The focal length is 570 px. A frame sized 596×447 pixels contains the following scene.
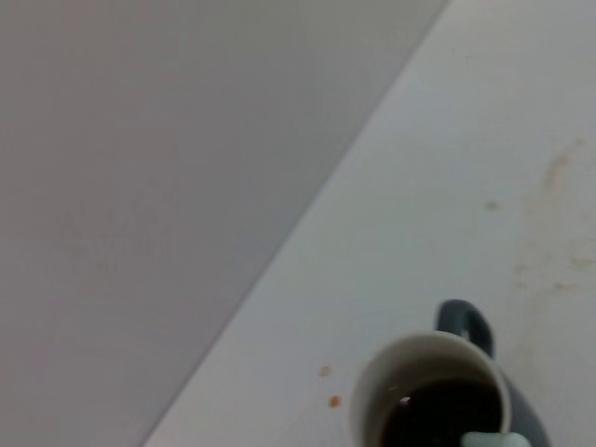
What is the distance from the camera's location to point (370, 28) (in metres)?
0.545

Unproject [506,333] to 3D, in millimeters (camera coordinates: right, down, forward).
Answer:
(135, 68, 360)

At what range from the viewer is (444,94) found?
1.774 feet

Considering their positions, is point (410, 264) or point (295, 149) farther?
point (295, 149)

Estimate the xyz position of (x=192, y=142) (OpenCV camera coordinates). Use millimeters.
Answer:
(-74, -62, 425)

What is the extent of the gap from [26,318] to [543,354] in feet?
1.043

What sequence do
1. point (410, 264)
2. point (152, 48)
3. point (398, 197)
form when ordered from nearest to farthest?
1. point (152, 48)
2. point (410, 264)
3. point (398, 197)

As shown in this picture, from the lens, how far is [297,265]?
49.1cm

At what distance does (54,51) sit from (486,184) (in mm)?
319

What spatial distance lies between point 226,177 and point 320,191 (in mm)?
115

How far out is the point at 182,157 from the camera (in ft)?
1.384

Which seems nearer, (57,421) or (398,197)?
(57,421)

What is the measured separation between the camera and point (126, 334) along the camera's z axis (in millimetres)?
419

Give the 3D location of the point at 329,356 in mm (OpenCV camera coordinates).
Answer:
(27, 95, 416)

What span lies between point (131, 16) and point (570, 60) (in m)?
0.361

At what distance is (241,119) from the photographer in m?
0.455

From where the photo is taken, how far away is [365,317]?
1.383 ft

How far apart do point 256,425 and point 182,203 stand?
0.563ft

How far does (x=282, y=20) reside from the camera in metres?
0.463

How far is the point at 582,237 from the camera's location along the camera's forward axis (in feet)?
1.234

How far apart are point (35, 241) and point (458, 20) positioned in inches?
18.83

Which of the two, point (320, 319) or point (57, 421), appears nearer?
point (57, 421)

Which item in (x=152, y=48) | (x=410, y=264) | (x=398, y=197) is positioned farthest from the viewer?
(x=398, y=197)
